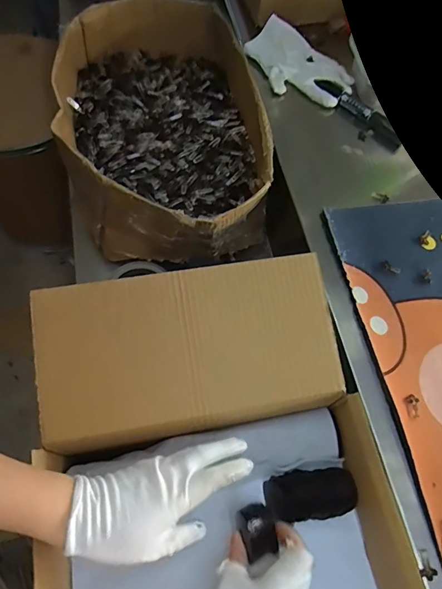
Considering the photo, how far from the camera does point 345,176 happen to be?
996 mm

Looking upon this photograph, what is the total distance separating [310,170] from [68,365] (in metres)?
0.76

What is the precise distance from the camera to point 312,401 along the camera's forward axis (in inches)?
16.99

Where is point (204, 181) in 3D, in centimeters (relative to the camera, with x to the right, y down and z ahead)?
(-2.6, -17.2, 63.6)

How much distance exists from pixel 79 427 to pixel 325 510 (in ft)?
0.90

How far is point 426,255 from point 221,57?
0.56m

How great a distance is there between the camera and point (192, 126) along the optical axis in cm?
66.9

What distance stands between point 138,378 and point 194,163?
0.37 m

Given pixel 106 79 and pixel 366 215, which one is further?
pixel 106 79

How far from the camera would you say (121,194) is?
1.716 ft

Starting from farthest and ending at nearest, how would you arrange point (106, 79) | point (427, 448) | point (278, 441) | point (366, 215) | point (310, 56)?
point (106, 79), point (310, 56), point (366, 215), point (278, 441), point (427, 448)

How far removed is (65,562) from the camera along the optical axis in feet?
1.37

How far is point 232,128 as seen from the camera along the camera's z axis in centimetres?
67.0

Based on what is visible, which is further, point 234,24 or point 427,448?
point 234,24

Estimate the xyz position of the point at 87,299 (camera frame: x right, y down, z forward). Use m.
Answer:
(-0.133, 0.005, 0.418)

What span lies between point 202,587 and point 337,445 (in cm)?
20.7

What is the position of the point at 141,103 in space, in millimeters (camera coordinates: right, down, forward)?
(-130, -313, 688)

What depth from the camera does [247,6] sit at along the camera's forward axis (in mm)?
700

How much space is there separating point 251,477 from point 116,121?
1.831 feet

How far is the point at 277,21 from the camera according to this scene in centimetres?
64.0

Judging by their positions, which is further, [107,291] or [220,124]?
[220,124]

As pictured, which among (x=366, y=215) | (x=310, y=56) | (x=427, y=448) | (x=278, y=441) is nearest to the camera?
(x=427, y=448)

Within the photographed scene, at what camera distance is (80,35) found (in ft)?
2.23
